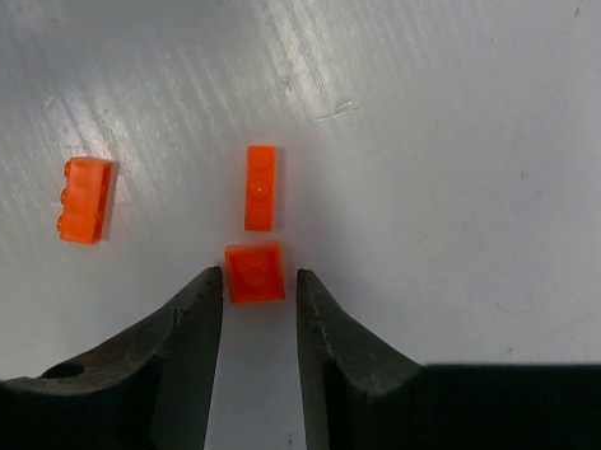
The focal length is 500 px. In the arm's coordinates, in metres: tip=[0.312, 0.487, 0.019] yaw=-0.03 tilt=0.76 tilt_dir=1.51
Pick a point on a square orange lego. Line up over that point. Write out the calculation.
Square orange lego: at (254, 271)
Going straight down, the gripper lands at: (257, 280)
Gap right in the picture ~ 0.000 m
Gap up in the picture ~ 0.003 m
Picture right, in the arm's axes = (cos(yaw), sin(yaw)) = (cos(-0.03), sin(-0.03)) = (1.000, -0.030)
Picture up, in the arm's axes = (-sin(yaw), cos(yaw)) = (0.030, 1.000)
Move = gap right * picture right + gap up * picture up = 0.000 * (1.000, -0.030) + 0.003 * (0.030, 1.000) = (0.000, 0.003) m
Goal = tip + move = (0.312, 0.487) + (0.000, 0.003) = (0.312, 0.490) m
Distance to move = sqrt(0.000**2 + 0.003**2) = 0.003 m
Already lined up (within 0.02 m)? 0.003 < 0.02, so yes
